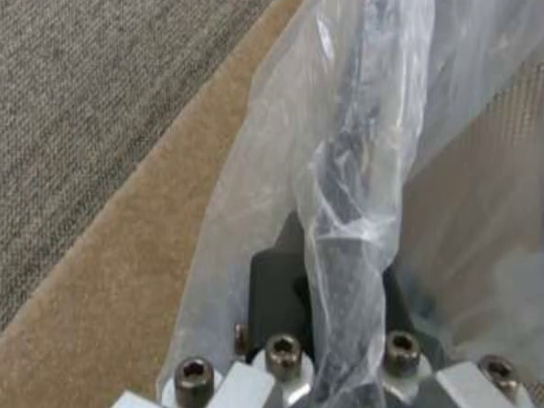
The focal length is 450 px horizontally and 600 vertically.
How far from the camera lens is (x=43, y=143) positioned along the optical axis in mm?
418

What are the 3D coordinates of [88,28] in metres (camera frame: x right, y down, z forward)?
(-0.189, -0.135, 0.470)

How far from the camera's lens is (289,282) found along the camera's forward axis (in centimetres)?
11.8

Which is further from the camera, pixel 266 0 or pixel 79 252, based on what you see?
pixel 266 0

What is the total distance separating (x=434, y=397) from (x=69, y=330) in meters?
0.345

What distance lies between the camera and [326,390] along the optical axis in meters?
0.098

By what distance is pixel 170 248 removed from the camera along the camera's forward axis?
0.403m

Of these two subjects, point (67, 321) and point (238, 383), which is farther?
point (67, 321)

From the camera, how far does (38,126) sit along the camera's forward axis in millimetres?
423

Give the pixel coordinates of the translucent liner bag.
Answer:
(353, 177)

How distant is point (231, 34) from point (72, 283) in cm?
26.1

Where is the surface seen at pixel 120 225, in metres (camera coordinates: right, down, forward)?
(-0.136, 0.015, 0.401)

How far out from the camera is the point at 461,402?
3.07 inches

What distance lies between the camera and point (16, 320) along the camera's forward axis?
1.172 feet

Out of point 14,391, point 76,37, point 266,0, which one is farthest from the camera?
point 266,0

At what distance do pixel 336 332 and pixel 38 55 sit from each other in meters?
0.443

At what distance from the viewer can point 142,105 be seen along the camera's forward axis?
1.485 feet

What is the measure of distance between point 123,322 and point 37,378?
2.86 inches
